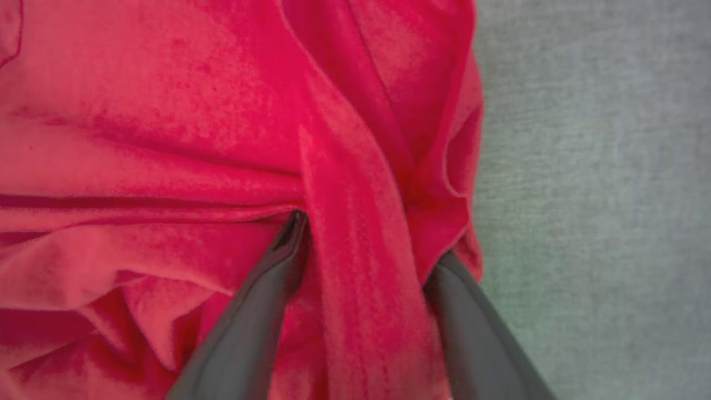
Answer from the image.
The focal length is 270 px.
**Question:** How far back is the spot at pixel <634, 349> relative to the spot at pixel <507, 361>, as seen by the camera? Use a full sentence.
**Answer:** The additional distance from the camera to the spot at pixel <634, 349>, beyond the spot at pixel <507, 361>, is 35 mm.

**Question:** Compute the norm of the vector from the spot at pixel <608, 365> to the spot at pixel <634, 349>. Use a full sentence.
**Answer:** The distance separating the spot at pixel <608, 365> and the spot at pixel <634, 349> is roughly 11 mm.

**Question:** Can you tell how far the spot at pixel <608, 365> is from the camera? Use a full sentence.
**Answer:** Relative to the camera, the spot at pixel <608, 365> sits at a depth of 96 mm.

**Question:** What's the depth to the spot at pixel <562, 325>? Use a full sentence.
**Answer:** The scene depth at the spot at pixel <562, 325> is 95 mm.

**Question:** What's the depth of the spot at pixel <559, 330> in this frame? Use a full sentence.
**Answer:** The spot at pixel <559, 330> lies at roughly 96 mm from the camera.

